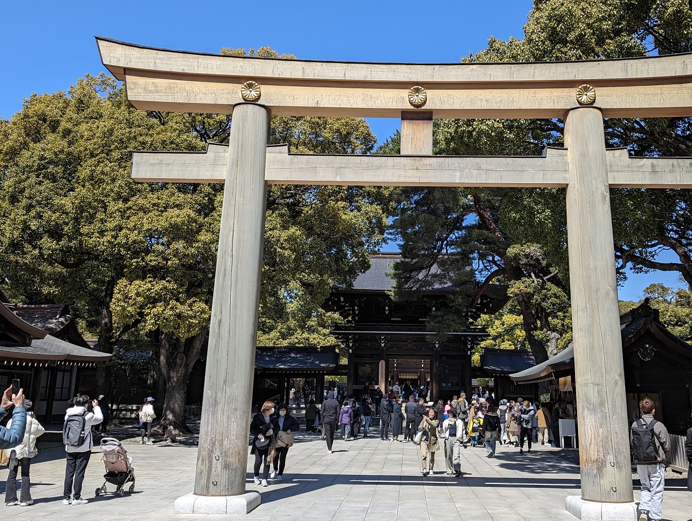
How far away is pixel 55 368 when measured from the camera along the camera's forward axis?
71.6 feet

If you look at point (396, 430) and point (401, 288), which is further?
point (401, 288)

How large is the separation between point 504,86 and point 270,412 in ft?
24.1

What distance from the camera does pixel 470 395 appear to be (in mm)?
30195

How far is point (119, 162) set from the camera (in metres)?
19.6

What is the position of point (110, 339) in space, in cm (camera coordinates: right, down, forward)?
(-898, 297, 2511)

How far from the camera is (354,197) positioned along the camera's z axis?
22896mm

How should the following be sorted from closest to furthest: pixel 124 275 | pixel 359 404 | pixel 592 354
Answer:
pixel 592 354
pixel 124 275
pixel 359 404

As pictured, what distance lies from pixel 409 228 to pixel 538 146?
11.9 meters

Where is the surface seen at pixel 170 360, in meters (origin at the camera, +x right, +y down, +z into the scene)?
(-5.80, 3.30, 21.75)

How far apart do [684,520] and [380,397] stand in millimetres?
20696

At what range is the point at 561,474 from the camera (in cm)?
1342

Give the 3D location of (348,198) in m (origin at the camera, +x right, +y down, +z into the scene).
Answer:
(0.12, -2.30, 22.78)

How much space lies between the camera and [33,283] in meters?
20.1

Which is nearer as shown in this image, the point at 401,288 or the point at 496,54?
the point at 496,54

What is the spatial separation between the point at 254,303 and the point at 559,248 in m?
8.96

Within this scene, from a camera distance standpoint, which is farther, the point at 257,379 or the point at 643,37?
the point at 257,379

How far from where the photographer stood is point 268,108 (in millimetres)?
9872

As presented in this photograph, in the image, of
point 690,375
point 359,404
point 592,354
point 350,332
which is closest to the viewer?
point 592,354

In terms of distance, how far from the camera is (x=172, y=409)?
21854mm

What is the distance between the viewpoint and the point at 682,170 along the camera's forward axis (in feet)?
29.3

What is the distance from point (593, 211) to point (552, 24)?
617 cm

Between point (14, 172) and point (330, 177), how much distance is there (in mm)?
14337
